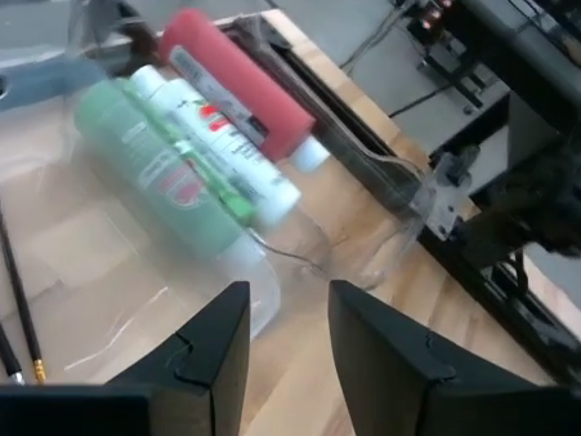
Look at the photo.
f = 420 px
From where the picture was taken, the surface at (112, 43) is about 31.3 centimeters away.
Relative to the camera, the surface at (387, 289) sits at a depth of 40.0 centimeters.
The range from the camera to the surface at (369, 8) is 332.2 centimeters.
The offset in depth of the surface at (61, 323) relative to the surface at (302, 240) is -14.9 centimeters.
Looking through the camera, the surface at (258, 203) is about 30.7 centimeters away.
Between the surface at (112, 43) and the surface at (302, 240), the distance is 22.3 centimeters.
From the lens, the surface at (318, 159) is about 33.0 centimeters away.
